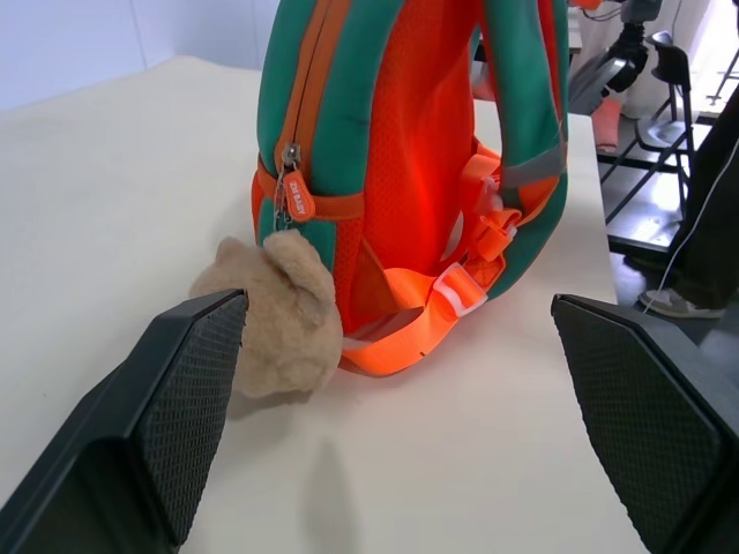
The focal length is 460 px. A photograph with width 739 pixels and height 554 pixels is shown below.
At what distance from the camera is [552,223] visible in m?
0.25

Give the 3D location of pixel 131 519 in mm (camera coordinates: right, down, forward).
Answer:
(-33, 33, 62)

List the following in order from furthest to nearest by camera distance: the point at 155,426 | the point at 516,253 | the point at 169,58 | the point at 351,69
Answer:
the point at 169,58
the point at 516,253
the point at 351,69
the point at 155,426

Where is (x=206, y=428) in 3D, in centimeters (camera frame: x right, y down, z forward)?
(-2.9, 2.7, 8.0)

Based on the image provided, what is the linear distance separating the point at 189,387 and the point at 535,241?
222 mm

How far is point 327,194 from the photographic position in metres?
0.19

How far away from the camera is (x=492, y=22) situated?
0.20m

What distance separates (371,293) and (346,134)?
0.266ft

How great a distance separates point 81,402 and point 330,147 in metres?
0.14

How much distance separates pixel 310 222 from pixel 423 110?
0.291 ft

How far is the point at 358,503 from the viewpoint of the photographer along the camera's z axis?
18.8cm

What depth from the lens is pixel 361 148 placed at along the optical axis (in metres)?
0.19

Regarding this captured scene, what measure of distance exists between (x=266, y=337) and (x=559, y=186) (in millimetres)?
174

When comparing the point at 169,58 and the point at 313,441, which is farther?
the point at 169,58

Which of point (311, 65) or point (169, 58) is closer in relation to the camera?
point (311, 65)

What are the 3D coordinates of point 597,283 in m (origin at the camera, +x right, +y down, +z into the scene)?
(0.159, 0.003, 0.315)

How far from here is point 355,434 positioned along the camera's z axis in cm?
21.3

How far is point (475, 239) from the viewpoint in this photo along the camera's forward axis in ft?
0.81

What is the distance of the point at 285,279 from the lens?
0.18 m

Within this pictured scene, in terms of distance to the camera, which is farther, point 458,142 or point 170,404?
point 458,142

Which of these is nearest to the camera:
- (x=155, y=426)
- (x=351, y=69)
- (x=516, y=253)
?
(x=155, y=426)

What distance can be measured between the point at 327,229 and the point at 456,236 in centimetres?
13.5

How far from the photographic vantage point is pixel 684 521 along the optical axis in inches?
2.47
